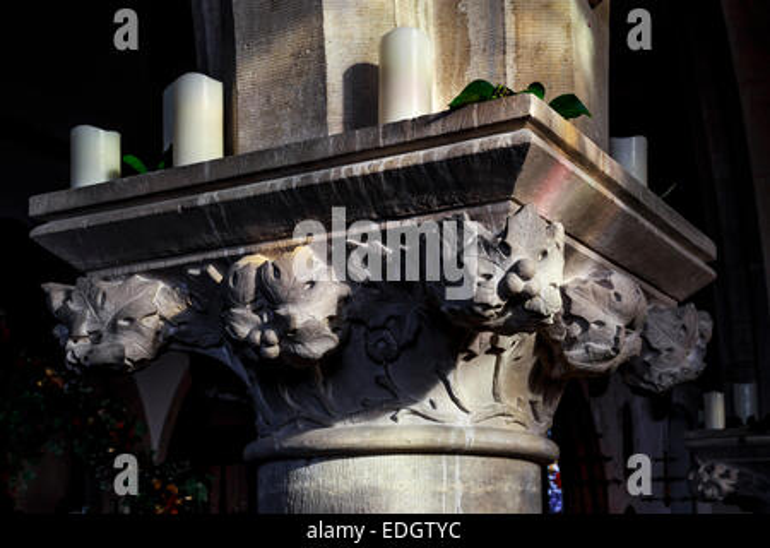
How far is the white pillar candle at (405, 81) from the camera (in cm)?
181.5
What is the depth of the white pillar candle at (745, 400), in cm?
494.1
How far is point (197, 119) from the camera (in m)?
2.04
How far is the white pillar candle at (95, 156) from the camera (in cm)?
215.4
